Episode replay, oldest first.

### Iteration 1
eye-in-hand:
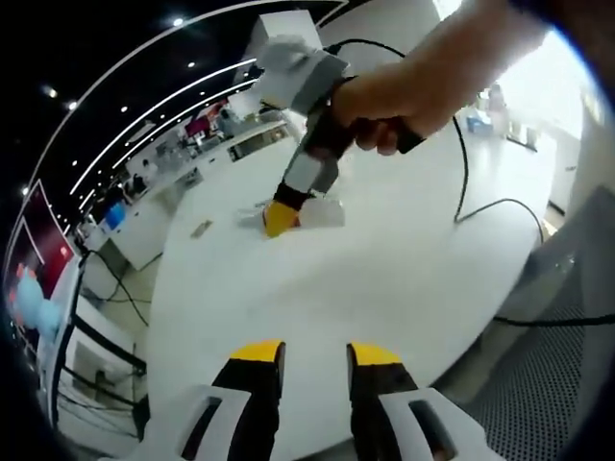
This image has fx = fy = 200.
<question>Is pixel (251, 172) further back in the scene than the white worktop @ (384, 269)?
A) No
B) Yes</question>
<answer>B</answer>
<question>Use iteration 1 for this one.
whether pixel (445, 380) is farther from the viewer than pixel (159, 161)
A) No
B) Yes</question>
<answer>A</answer>

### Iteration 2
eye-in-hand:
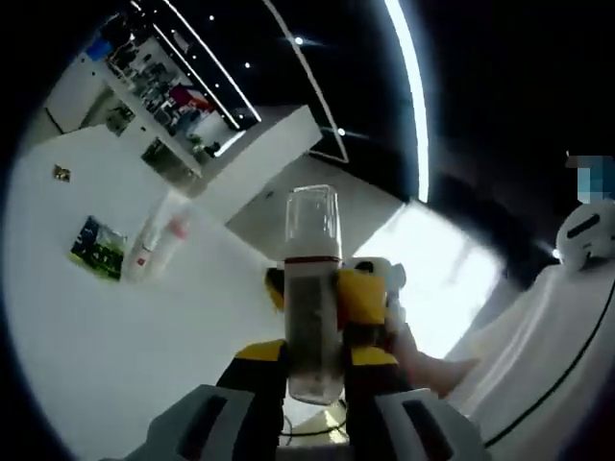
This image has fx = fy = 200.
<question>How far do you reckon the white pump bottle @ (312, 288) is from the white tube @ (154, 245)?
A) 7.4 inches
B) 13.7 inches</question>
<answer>B</answer>
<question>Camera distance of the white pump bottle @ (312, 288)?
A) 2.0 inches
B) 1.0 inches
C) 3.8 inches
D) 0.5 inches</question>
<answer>C</answer>
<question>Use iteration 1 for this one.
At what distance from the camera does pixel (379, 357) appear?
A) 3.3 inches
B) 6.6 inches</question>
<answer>A</answer>
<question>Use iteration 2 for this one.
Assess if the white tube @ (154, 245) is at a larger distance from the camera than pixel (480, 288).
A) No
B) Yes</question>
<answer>A</answer>
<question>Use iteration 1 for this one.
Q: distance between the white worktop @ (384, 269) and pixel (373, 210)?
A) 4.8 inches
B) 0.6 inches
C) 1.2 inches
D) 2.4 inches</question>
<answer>A</answer>
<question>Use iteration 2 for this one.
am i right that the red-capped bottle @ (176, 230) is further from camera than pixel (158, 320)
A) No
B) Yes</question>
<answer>B</answer>
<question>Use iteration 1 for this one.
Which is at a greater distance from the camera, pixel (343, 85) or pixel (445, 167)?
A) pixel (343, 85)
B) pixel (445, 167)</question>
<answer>B</answer>
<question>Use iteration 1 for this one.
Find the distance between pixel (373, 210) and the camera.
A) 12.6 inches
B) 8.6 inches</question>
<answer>A</answer>
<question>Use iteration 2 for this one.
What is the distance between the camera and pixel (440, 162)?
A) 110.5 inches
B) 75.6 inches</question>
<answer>B</answer>
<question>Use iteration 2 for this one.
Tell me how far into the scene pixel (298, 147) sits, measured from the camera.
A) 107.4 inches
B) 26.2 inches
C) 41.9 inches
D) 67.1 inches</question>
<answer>A</answer>
